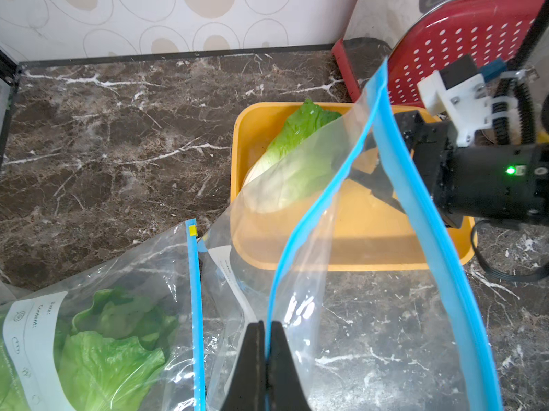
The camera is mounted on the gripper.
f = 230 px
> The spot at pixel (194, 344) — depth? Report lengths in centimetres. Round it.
26 cm
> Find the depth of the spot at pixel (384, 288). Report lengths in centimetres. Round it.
38 cm
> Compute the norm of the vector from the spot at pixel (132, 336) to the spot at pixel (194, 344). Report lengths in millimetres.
65 mm
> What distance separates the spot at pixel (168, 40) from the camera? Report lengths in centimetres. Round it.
48 cm
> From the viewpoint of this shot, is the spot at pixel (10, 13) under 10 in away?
no
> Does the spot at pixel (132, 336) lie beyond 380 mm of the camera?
no
